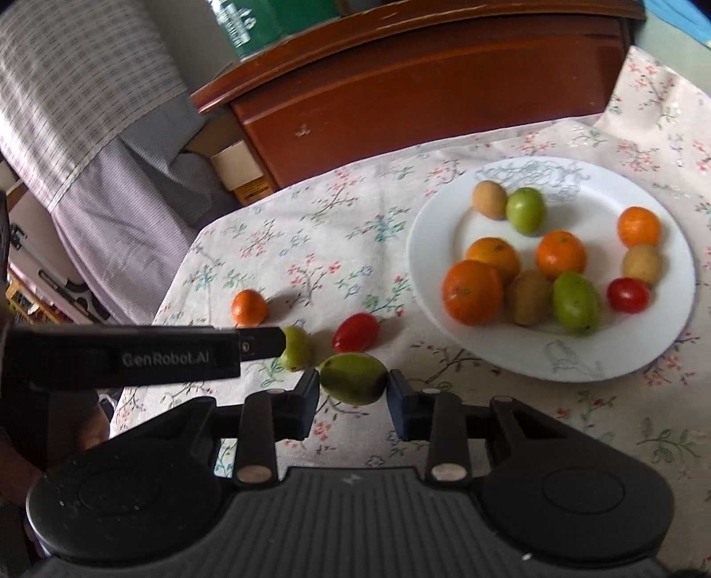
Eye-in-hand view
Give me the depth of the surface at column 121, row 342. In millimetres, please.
Around 90 millimetres.
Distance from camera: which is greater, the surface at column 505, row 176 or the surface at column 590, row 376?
The surface at column 505, row 176 lies farther out.
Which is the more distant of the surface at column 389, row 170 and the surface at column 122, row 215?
My answer is the surface at column 122, row 215.
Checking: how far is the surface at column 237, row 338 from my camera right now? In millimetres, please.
Depth: 133 millimetres.
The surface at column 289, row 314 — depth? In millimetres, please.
It's about 252 millimetres away.
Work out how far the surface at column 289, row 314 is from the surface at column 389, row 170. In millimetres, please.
I'd say 177 millimetres.
